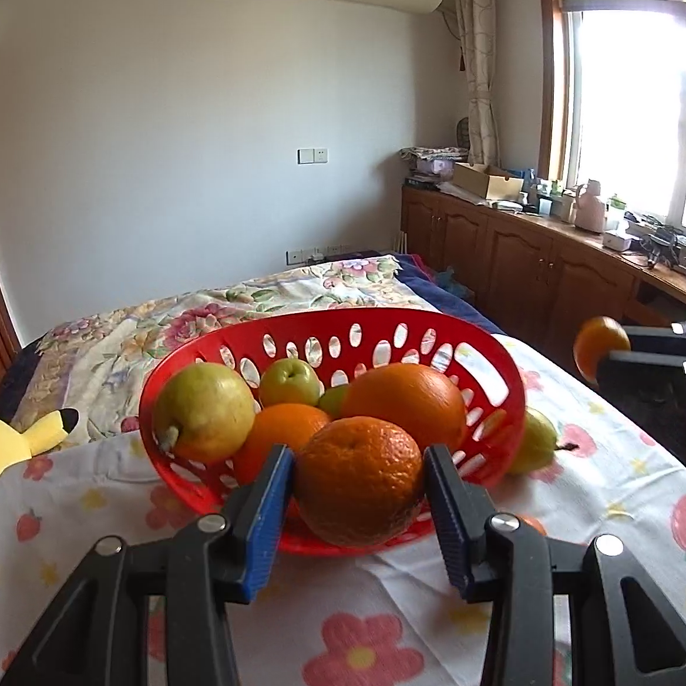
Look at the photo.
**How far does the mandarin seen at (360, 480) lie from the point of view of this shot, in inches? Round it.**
approximately 4 inches

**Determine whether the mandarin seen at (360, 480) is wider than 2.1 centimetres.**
yep

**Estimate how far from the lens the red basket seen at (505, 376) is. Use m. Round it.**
approximately 0.23 metres

